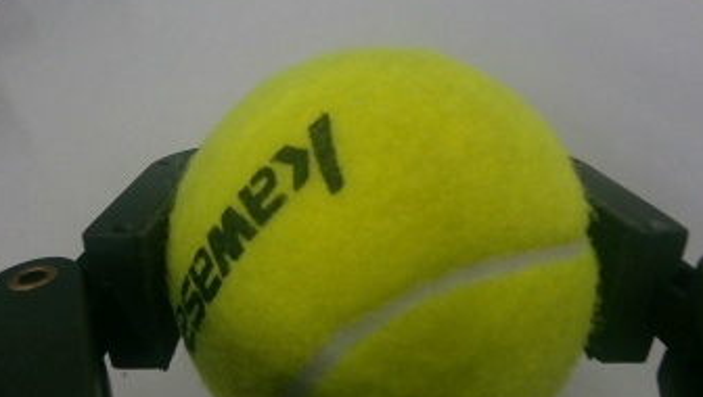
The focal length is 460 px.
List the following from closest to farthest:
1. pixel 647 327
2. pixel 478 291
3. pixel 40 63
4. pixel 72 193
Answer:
pixel 478 291
pixel 647 327
pixel 72 193
pixel 40 63

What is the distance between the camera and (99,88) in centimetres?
20.3

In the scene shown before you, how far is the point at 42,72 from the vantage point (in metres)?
0.22

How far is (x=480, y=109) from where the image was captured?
62 mm

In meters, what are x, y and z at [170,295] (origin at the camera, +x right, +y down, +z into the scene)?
(-0.029, 0.016, 0.072)

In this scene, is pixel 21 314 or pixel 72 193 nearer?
pixel 21 314

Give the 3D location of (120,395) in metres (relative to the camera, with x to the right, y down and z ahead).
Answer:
(-0.077, 0.066, 0.148)

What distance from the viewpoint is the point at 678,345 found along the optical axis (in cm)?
7.2

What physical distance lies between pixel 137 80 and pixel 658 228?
0.20 metres

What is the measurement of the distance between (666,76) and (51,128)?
9.76 inches

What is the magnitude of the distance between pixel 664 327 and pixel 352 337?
0.05m

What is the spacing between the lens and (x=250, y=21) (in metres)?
0.20

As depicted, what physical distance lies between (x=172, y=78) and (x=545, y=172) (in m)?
0.18

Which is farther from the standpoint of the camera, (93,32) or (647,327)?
(93,32)

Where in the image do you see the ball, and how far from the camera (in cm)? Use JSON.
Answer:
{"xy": [379, 251], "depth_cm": 5.5}

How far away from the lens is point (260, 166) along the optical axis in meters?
0.06

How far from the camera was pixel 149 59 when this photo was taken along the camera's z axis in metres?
0.20

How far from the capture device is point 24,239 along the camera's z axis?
180 mm
